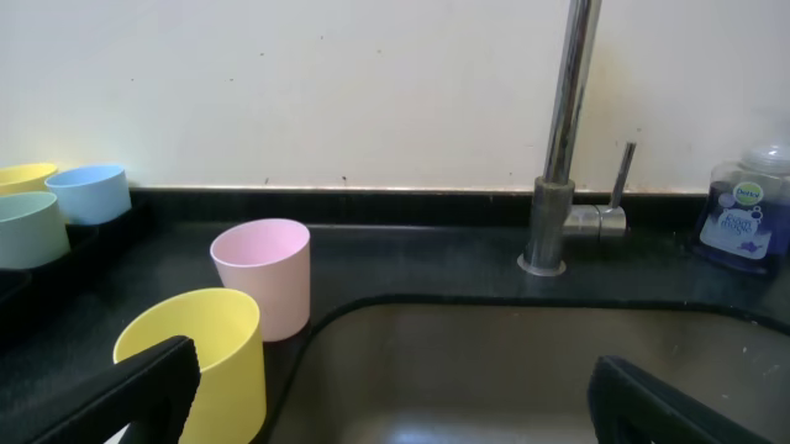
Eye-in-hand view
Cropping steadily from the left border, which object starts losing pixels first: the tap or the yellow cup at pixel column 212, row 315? the yellow cup
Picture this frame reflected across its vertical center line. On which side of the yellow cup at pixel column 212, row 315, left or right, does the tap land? left
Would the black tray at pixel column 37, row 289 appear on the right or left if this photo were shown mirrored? right
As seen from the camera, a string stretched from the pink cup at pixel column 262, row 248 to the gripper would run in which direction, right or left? right
